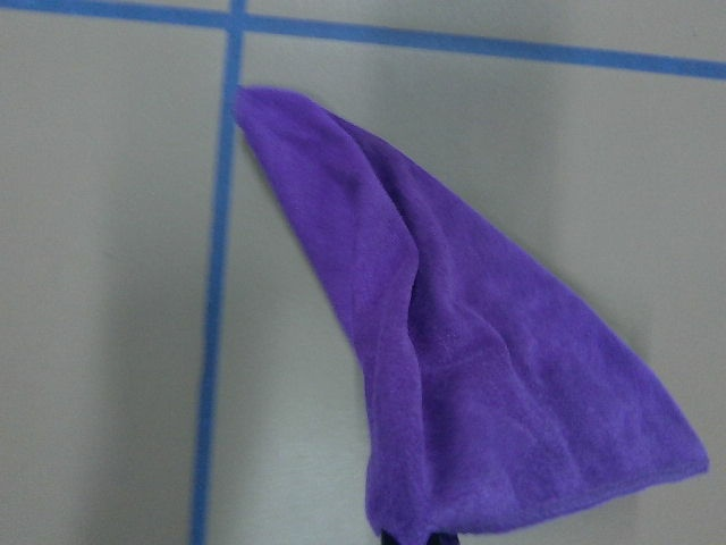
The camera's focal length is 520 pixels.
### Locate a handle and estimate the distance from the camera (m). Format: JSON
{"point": null, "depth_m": null}

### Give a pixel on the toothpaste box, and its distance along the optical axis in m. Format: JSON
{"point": null, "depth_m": null}

